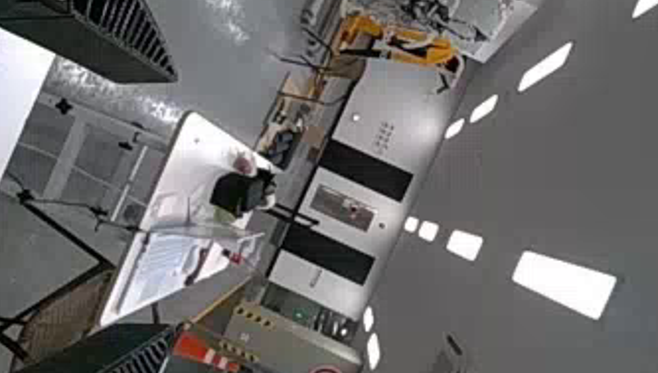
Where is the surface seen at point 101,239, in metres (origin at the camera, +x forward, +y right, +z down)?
(2.330, -1.242, 0.293)

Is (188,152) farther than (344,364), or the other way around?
(344,364)

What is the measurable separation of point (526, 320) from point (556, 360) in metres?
0.53

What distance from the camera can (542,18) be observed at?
20.546 feet

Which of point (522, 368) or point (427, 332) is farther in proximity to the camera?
point (427, 332)

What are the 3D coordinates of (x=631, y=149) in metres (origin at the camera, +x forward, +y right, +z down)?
(2.794, 1.998, -0.248)

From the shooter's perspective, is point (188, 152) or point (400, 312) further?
point (400, 312)

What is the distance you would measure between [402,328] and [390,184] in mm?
4097

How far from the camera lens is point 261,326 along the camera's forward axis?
7703 mm

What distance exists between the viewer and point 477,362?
3.46m

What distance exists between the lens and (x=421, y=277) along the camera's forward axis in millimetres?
6366

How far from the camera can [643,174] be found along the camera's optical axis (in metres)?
2.56

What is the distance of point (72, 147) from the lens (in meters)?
1.18

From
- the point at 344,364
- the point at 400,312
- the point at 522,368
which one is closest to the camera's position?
the point at 522,368

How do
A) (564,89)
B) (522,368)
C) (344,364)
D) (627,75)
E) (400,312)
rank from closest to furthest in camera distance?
1. (522,368)
2. (627,75)
3. (564,89)
4. (400,312)
5. (344,364)

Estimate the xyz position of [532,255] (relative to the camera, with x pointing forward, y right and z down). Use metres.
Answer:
(3.401, 1.642, 0.560)

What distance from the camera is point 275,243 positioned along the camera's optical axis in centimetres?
959.3

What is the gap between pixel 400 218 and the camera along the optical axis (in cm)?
960.2

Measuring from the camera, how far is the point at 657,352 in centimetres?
188.1

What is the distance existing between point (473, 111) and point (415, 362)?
16.413 feet

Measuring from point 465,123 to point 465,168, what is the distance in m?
1.93

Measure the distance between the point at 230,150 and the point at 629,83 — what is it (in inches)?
124.61

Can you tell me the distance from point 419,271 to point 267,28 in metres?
4.45
